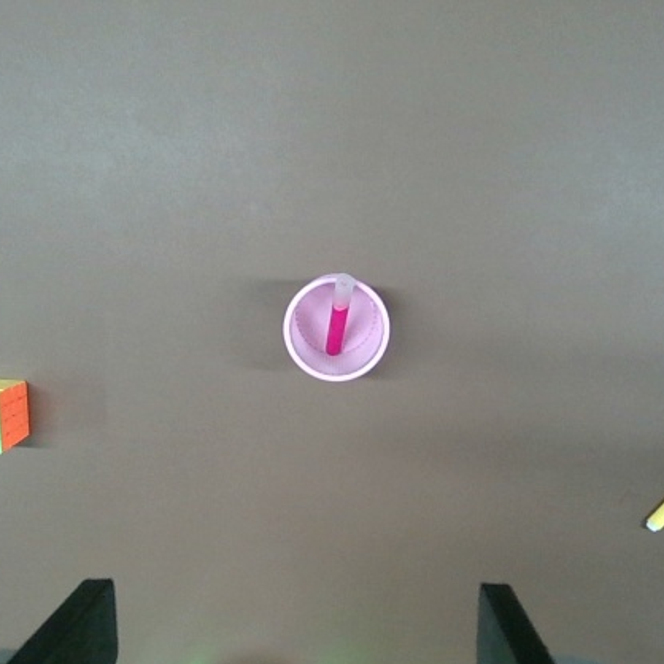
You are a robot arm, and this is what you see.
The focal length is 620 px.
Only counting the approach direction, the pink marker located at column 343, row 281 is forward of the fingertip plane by 36.9cm.
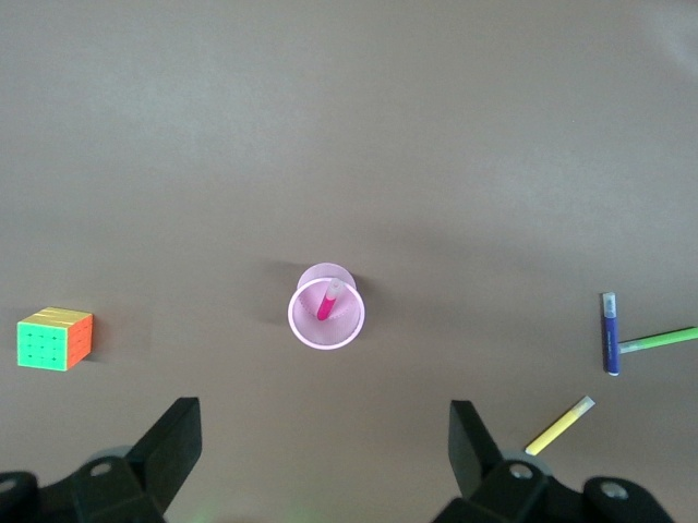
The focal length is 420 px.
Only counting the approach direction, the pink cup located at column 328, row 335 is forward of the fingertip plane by 37.3cm.
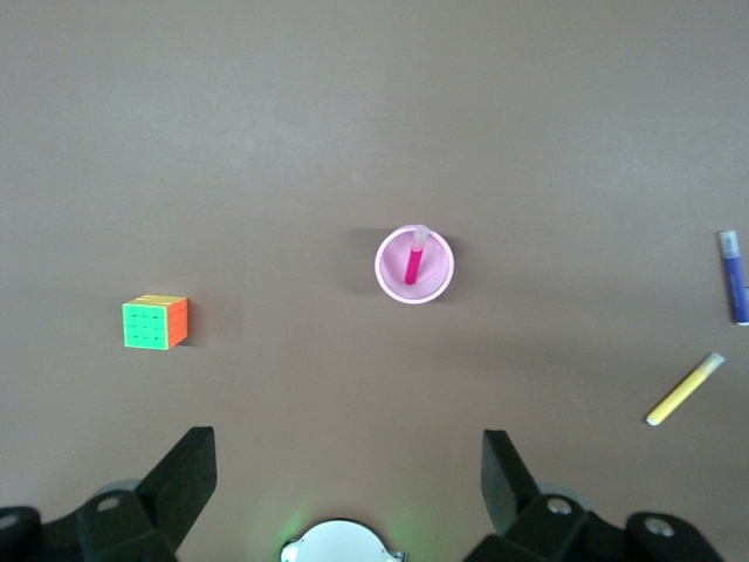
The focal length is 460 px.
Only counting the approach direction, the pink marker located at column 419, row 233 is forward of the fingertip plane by 35.5cm.
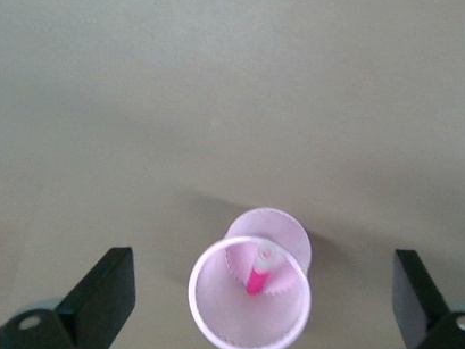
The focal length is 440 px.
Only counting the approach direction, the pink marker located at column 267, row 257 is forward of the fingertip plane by 14.8cm.
